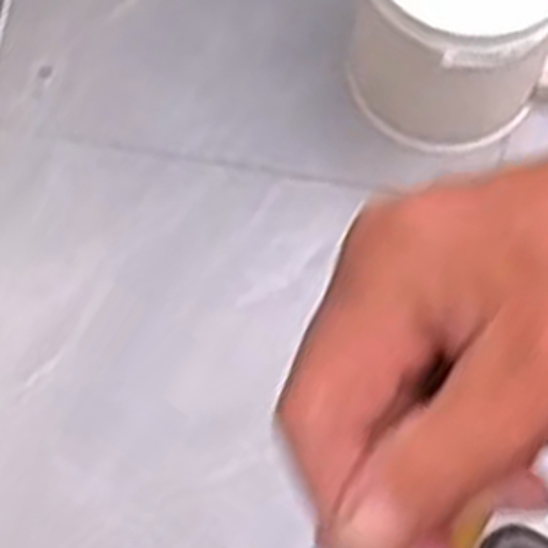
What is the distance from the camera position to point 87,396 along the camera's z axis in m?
1.37

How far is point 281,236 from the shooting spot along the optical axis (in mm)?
1434

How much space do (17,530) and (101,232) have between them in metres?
0.34

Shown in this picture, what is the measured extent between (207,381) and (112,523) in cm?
17.9

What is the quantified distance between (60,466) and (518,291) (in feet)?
3.59

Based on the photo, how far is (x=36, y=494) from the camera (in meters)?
1.32

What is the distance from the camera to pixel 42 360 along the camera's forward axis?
1.39m

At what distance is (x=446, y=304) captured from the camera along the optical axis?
11.92 inches

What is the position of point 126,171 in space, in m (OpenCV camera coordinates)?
(-0.160, -0.110, 1.462)

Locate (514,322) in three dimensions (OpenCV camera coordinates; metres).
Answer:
(0.053, 0.011, 0.295)

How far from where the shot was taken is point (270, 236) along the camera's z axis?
143.6 centimetres

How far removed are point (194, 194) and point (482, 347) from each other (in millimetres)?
1170

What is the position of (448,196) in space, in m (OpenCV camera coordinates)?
(0.040, -0.017, 0.311)

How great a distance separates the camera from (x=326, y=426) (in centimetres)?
31.1

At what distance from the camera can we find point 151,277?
1.43 m

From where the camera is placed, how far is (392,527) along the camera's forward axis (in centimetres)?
30.1
